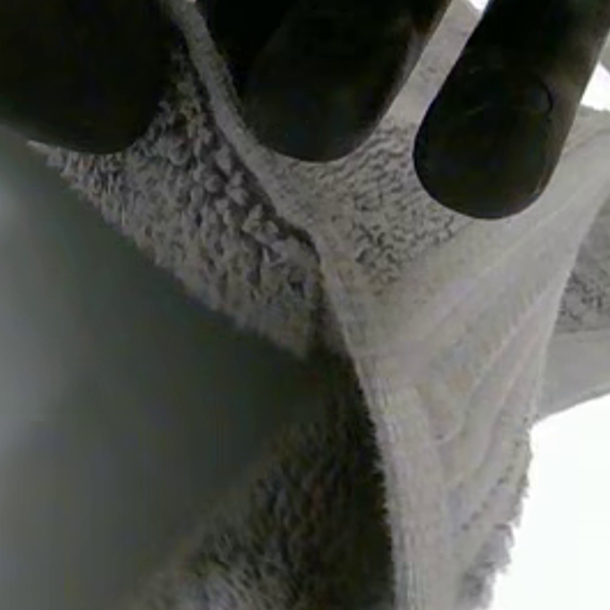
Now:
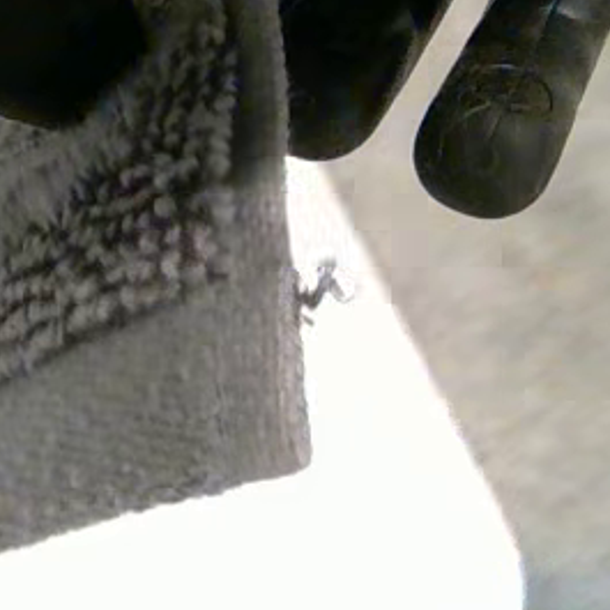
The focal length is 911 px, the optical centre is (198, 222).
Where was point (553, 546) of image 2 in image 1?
out of view
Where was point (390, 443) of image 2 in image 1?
out of view
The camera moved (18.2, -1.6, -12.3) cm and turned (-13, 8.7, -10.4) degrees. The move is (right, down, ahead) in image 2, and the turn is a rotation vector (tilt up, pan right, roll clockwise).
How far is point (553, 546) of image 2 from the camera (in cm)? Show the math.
Same point in image 1: out of view, so can't triangulate
Depth: about 69.4 cm
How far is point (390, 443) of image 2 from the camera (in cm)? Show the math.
Same point in image 1: out of view, so can't triangulate
Depth: about 63.7 cm
